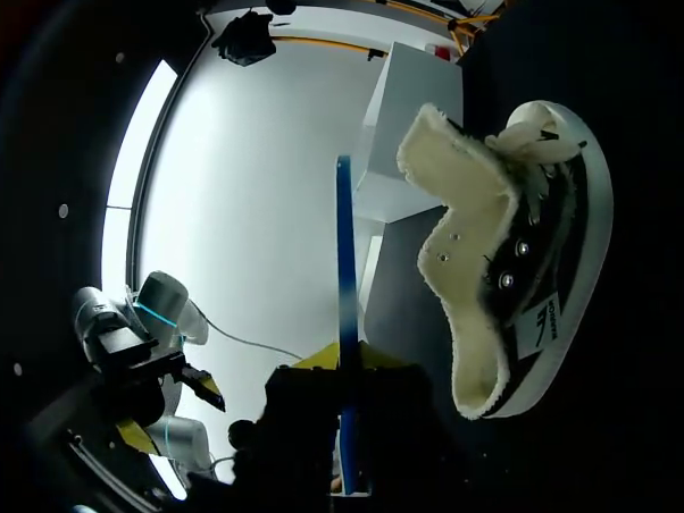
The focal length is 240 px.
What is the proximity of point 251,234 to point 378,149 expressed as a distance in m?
1.409

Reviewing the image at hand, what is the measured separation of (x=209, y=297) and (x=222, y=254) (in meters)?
0.345

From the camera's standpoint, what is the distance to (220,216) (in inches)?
59.78

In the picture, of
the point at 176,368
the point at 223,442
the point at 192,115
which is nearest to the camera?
the point at 176,368

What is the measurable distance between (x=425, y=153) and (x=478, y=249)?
0.246 feet

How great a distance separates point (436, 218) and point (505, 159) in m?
0.279

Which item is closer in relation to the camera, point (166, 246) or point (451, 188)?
point (451, 188)

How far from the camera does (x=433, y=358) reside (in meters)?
0.292

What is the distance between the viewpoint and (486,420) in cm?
15.3

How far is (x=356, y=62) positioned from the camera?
1.364 meters

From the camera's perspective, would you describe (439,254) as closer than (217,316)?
Yes

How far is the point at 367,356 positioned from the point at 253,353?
1.810 metres

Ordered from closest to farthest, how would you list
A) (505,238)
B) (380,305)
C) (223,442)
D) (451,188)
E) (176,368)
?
(505,238) → (451,188) → (176,368) → (380,305) → (223,442)

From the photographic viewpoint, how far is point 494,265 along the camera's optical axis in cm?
9.4

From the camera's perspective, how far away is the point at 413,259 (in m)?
0.453

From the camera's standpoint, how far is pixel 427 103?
30.4 cm

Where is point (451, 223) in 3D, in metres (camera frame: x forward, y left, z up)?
(0.155, -0.077, 0.024)

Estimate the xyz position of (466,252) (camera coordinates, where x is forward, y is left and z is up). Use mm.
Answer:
(152, -87, 3)

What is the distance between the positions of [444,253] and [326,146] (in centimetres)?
154.9

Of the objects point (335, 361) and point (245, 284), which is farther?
point (245, 284)

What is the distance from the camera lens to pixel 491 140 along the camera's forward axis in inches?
4.34

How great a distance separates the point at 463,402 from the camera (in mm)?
143

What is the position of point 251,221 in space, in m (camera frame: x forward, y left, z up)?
(1.534, 0.614, 0.235)
